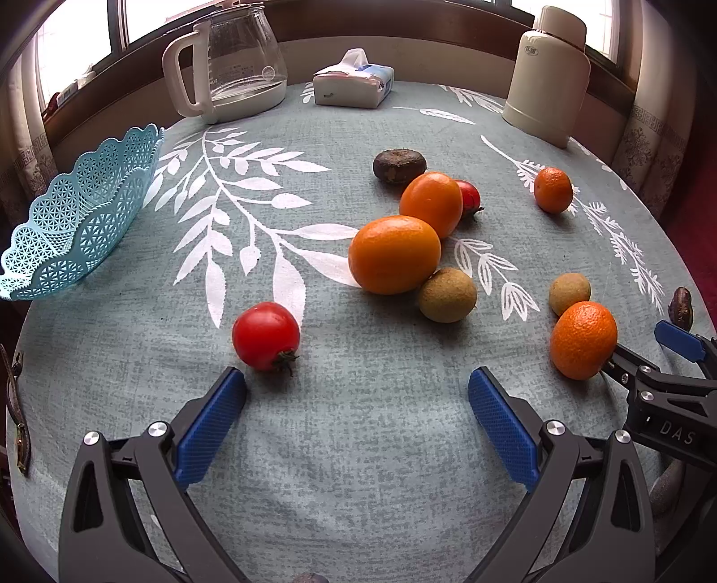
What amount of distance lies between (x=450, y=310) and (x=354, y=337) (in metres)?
0.045

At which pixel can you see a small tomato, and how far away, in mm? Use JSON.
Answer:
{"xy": [468, 198], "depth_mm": 161}

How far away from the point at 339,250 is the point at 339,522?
0.446 ft

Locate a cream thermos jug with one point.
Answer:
(549, 74)

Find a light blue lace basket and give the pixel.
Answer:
[75, 215]

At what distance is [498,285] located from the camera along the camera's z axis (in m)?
0.142

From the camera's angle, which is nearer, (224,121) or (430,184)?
(430,184)

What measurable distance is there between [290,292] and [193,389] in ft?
0.227

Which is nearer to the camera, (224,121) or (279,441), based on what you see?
(279,441)

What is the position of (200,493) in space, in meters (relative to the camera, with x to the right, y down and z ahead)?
(-0.063, 0.081, 0.077)

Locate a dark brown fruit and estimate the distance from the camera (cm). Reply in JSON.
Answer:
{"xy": [398, 165], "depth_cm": 17.7}

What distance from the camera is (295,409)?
4.06 inches

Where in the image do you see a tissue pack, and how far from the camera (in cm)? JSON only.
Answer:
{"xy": [353, 85], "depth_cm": 28.8}

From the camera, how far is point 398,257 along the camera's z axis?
117mm

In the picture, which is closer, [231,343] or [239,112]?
[231,343]

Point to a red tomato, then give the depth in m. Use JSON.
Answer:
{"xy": [266, 335], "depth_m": 0.101}

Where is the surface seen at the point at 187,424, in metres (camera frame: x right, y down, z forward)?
(-0.054, 0.041, 0.069)

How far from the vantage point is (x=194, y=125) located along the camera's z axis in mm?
321

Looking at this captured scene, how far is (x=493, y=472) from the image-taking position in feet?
0.274

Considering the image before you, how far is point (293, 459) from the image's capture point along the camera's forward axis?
9.1 centimetres

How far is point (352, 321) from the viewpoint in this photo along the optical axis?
0.130 metres

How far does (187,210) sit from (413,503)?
23.7 centimetres

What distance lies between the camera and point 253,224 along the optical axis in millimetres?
170
